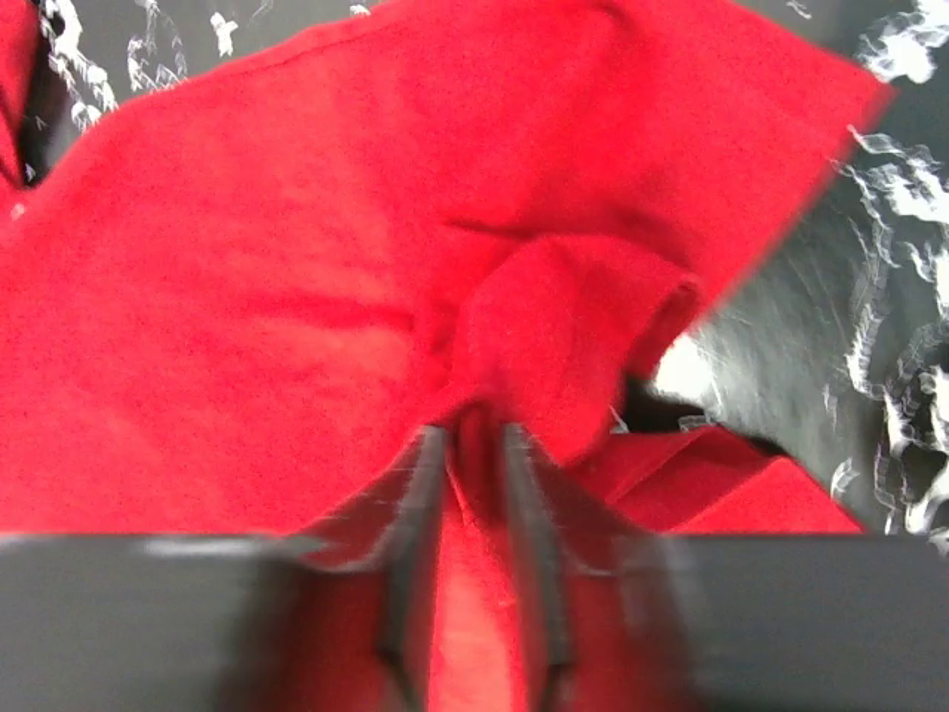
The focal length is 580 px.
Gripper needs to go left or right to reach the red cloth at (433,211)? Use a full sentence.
To line up with the red cloth at (433,211), the gripper must shift left.
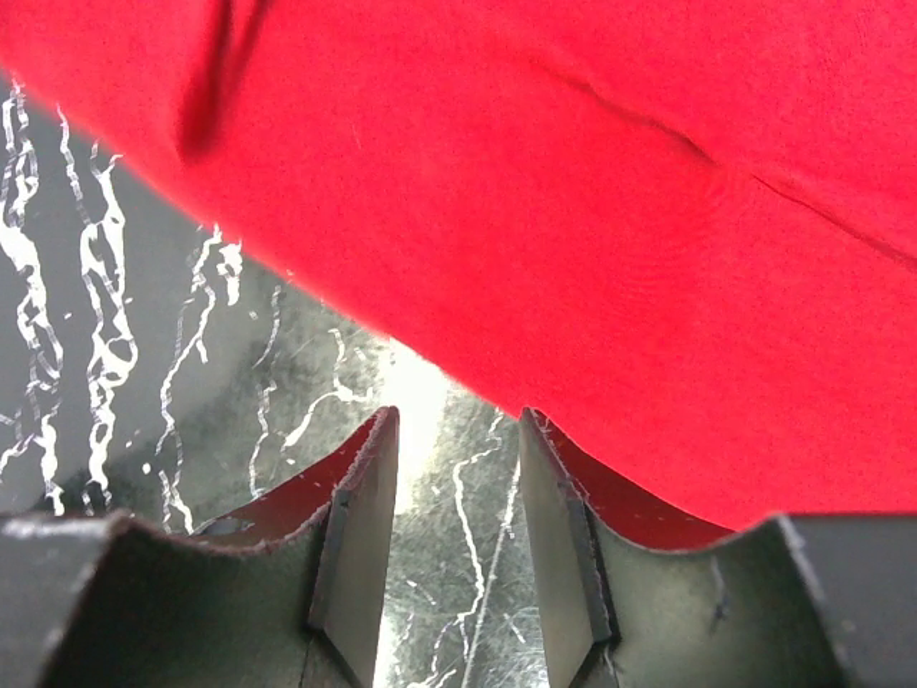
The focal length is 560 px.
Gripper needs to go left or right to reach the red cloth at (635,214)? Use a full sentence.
To line up with the red cloth at (635,214), the gripper must shift right.
